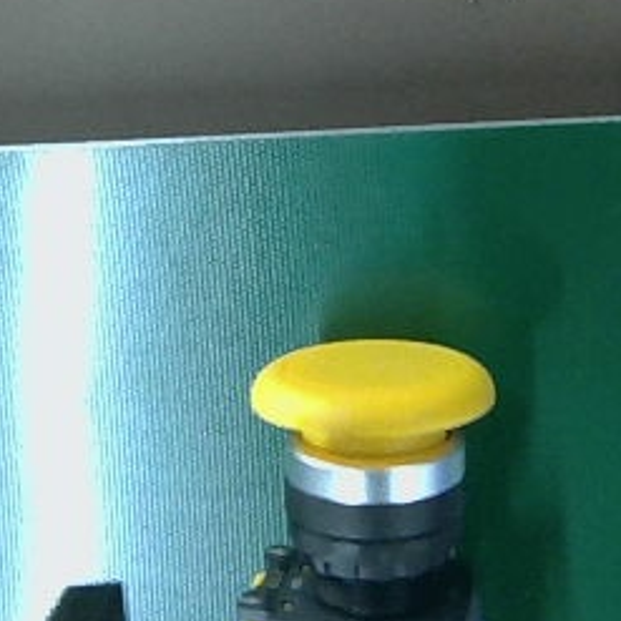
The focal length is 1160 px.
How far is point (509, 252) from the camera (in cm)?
20.2
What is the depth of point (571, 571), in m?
0.204
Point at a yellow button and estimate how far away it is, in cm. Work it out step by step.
Pixel: (370, 398)
Endpoints: (252, 399), (494, 399)
Span in the image = 494 - 252 = 242 px
Real span: about 4.0 cm
Depth = focal length * real span / span in the image = 1160 * 4.0 / 242 = 19.2 cm
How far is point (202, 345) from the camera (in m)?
0.211
